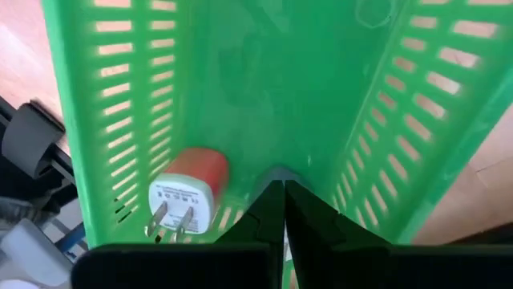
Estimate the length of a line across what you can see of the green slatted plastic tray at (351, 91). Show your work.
Physical size ≈ 12.8 cm
Edges: (66, 123), (494, 123)
Size in the image = 494 - 66 = 428 px
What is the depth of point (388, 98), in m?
0.107
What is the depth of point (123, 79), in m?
0.099
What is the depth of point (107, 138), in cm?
10.2
